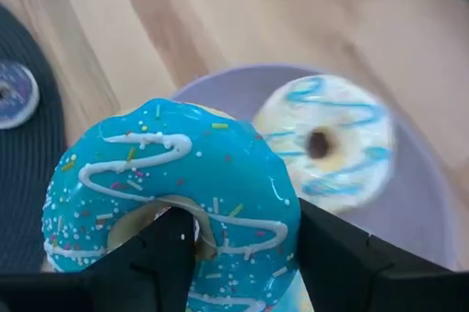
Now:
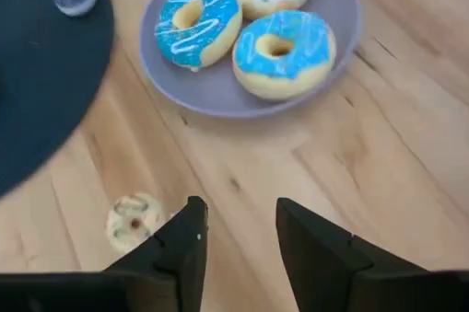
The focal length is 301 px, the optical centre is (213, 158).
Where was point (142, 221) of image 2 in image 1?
out of view
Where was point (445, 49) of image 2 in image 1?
out of view
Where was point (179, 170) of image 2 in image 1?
out of view
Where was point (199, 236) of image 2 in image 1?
on the gripper
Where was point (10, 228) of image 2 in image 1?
out of view
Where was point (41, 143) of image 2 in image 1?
out of view
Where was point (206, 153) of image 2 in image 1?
out of view
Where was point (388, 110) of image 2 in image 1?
out of view
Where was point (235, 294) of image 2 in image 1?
out of view
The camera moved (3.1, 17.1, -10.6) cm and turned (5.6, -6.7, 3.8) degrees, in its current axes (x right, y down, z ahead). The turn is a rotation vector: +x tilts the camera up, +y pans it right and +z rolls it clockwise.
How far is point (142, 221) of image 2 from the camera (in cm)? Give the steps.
Match in image 1: out of view, so can't triangulate
Depth ≈ 22.9 cm
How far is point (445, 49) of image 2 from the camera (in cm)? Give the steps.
Match in image 1: out of view, so can't triangulate
Depth ≈ 24.5 cm
